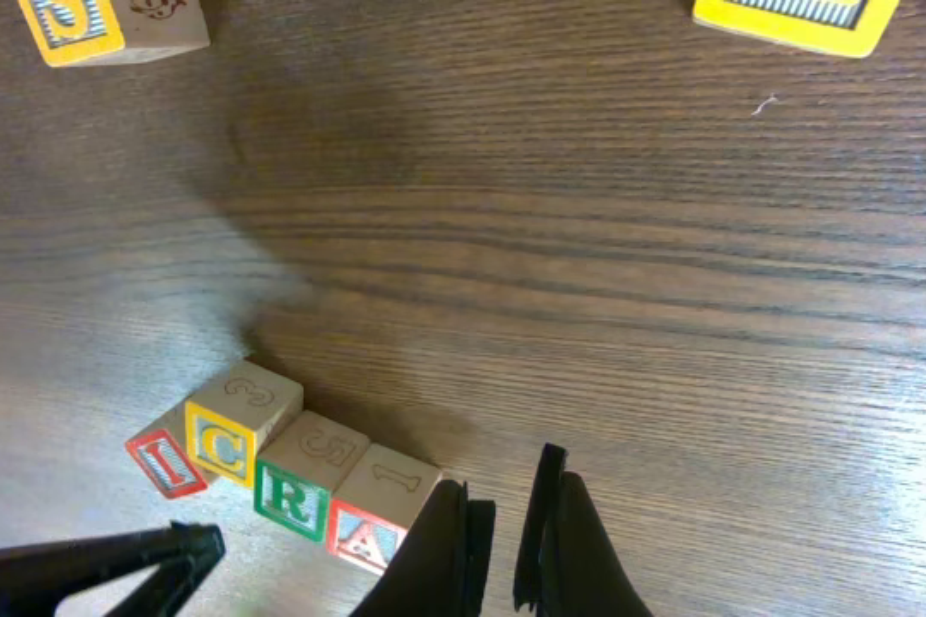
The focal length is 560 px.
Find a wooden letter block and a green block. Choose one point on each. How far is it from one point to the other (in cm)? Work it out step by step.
Wooden letter block: at (249, 400), depth: about 20.3 cm
Green block: at (292, 499), depth: about 19.7 cm
Gap across the image: about 3.9 cm
Depth gap = 20.3 - 19.7 = 0.6 cm
Total distance = sqrt(gap across the image^2 + depth gap^2) = sqrt(3.9^2 + 0.6^2) = 3.9 cm
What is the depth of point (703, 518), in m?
0.181
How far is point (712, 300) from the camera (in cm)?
15.1
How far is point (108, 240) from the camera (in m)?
0.218
